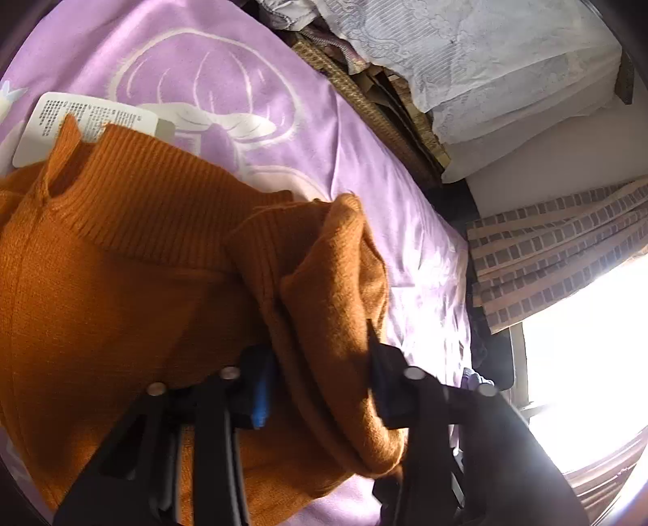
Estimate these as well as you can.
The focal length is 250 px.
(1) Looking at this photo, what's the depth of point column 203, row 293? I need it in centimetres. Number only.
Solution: 10.4
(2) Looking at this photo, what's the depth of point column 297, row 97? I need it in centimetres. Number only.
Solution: 19.9
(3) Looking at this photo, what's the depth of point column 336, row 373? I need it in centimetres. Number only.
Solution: 9.3
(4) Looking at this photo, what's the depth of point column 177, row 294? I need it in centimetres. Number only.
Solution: 9.5
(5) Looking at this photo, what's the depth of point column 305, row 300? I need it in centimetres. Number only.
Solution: 9.8
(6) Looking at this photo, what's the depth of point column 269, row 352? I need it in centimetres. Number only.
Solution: 9.5
